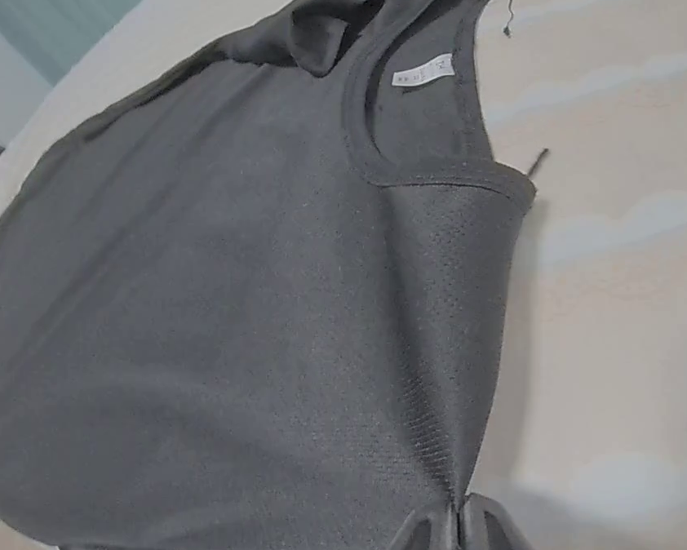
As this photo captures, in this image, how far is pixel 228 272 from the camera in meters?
0.19

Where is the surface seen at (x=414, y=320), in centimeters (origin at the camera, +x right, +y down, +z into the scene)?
(2.1, 1.3, 12.3)

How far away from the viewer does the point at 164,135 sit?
309 millimetres

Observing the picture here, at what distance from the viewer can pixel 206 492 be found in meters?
0.14

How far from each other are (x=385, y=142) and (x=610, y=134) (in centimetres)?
9.6

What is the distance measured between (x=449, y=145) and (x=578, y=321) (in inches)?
3.69

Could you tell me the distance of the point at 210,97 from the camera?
30.1 cm

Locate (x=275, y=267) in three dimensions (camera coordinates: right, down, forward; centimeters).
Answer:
(-2.7, -0.3, 17.3)

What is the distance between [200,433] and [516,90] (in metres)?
0.19

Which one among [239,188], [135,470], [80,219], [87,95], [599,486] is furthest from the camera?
[87,95]

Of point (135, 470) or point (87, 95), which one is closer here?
point (135, 470)

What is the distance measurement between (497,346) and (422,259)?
36mm

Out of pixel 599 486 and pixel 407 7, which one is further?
pixel 407 7

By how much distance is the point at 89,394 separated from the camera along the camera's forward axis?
0.20 meters

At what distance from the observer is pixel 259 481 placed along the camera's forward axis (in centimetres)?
12.9

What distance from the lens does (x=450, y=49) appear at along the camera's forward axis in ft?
0.67

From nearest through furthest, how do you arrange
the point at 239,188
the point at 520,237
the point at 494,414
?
the point at 494,414, the point at 520,237, the point at 239,188

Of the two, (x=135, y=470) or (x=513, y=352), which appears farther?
(x=135, y=470)

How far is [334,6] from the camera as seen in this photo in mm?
253

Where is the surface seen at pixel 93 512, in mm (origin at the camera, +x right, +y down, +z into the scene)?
(-114, 99, 162)

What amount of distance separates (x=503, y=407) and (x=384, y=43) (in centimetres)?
21.4

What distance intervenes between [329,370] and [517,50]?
173 mm

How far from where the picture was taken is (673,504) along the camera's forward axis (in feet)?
0.23
